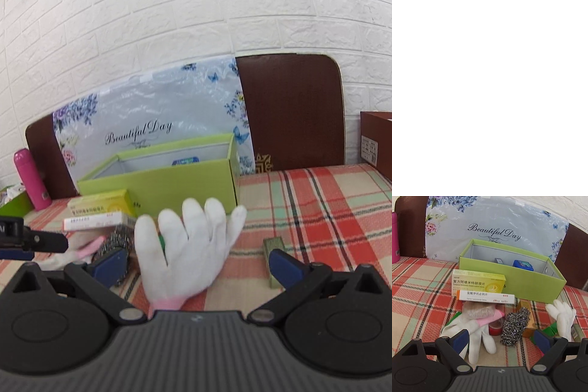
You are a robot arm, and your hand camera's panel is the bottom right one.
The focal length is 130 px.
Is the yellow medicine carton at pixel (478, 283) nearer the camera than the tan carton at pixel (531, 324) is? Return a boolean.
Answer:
False
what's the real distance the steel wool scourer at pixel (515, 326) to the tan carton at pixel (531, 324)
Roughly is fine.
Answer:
Around 5 cm.
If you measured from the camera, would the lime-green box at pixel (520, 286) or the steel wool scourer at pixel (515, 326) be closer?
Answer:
The steel wool scourer.
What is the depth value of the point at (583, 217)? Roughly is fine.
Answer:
Around 33 cm.
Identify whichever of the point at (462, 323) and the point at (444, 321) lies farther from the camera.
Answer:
The point at (444, 321).
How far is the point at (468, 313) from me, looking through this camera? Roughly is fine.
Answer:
Around 23 cm.
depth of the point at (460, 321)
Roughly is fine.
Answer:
Around 22 cm.
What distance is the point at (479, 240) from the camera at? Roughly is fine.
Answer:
Around 41 cm.
